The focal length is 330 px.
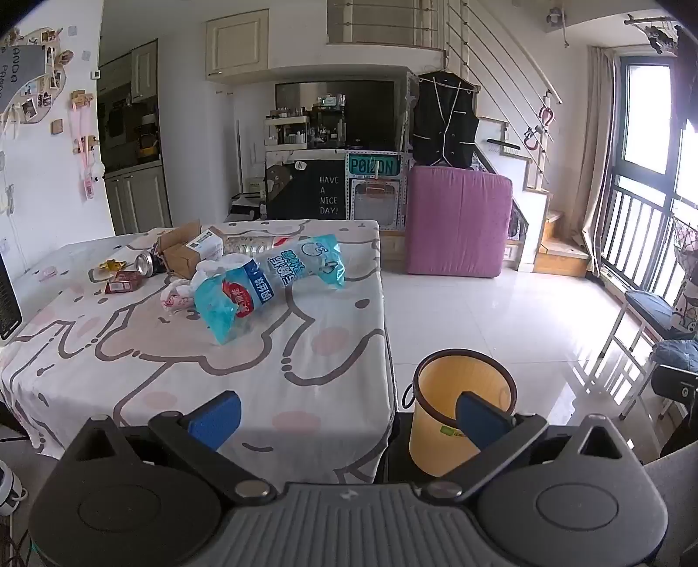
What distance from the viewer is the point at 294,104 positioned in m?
2.197

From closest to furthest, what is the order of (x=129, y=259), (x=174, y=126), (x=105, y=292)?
(x=105, y=292)
(x=129, y=259)
(x=174, y=126)

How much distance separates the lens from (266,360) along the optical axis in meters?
0.396

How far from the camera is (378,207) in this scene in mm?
2242

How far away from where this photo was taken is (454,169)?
188.4 centimetres

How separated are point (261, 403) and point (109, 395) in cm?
21.1

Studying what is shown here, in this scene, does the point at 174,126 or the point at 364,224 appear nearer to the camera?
the point at 364,224

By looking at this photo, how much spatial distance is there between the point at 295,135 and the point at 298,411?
2315mm

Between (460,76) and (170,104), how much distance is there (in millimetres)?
2113

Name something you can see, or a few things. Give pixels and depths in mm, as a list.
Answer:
- metal can (146, 265): 595 mm
- torn cardboard box (188, 251): 572 mm
- cartoon cloth (306, 384): 362 mm
- yellow bin (435, 443): 693 mm
- small red pack (122, 281): 549 mm
- purple mattress (458, 223): 2050 mm

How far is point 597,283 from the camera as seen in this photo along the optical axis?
2.315m

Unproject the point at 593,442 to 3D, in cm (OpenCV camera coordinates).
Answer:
(7.3, 3.7, 7.2)

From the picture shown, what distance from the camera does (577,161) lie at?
2201 millimetres

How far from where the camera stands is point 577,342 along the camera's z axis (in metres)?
1.661

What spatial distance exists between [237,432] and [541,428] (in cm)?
29.7

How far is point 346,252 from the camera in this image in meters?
0.688

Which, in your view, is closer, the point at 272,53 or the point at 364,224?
the point at 364,224

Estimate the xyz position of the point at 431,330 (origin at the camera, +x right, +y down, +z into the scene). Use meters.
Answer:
(0.449, 0.060, 1.743)
